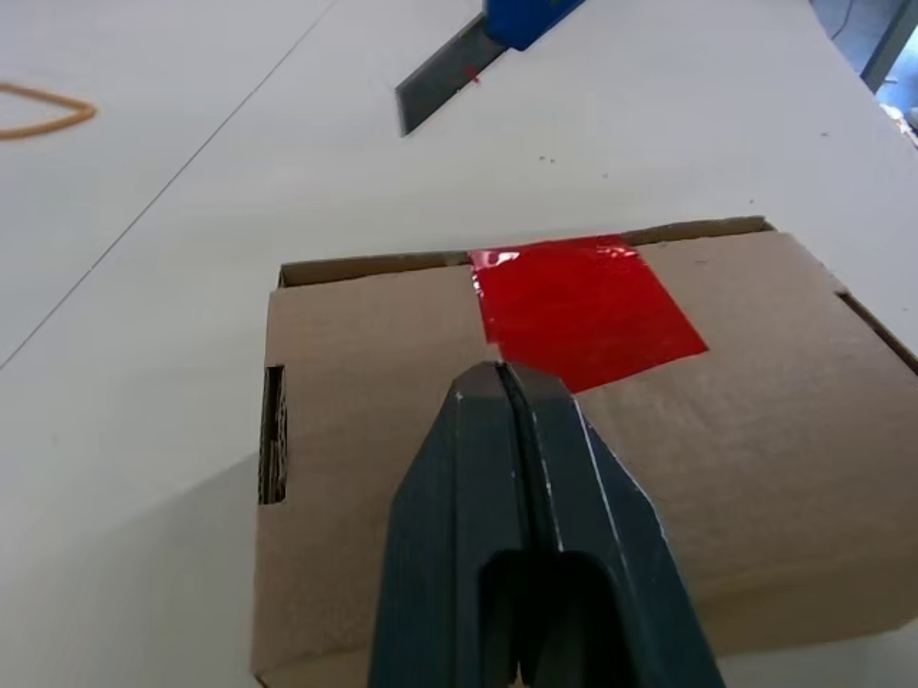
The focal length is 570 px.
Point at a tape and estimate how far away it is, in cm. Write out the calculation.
Location: (581, 308)
Endpoints: (484, 327), (674, 301)
Apparent size = √((674 − 484)² + (327 − 301)²) = 192 px
Physical size ≈ 4.6 cm
Distance = focal length × physical size / apparent size = 570 × 4.6 / 192 = 13.7 cm
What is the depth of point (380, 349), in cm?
11.9
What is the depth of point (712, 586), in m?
0.087
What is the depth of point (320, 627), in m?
0.081
